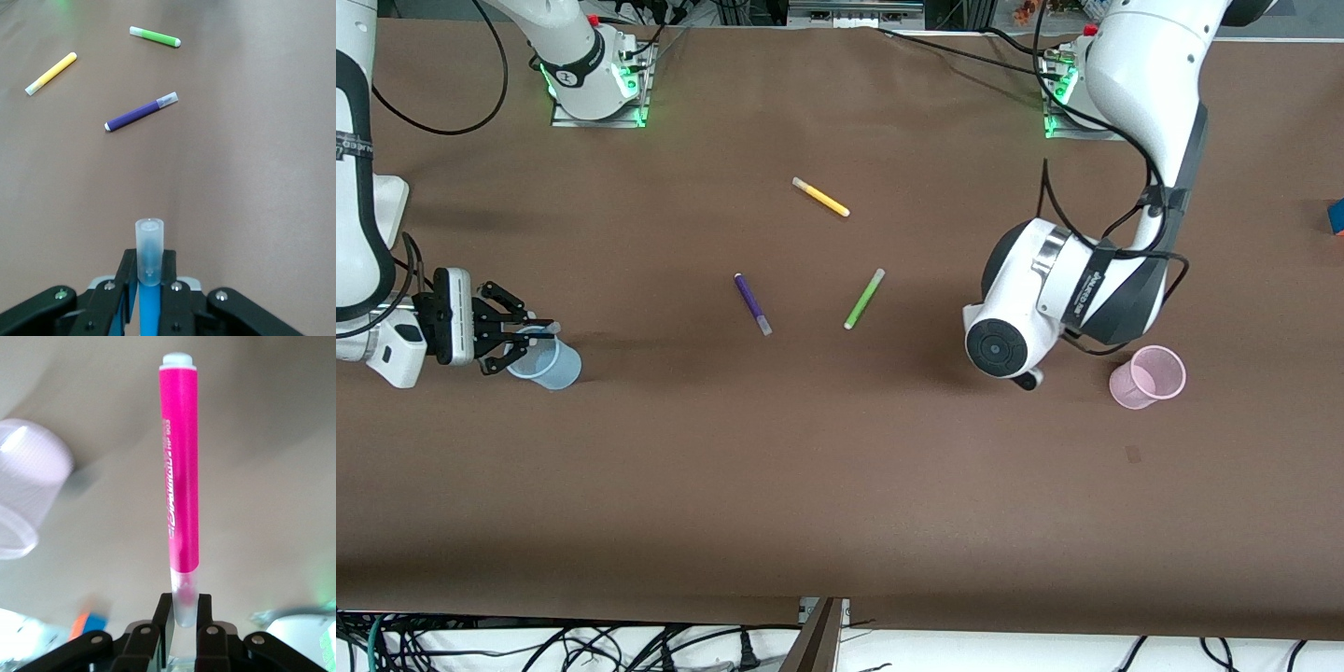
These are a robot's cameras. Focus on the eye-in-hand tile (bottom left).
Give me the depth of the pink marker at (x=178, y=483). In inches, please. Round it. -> 4 in
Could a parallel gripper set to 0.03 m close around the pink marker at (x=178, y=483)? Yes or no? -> yes
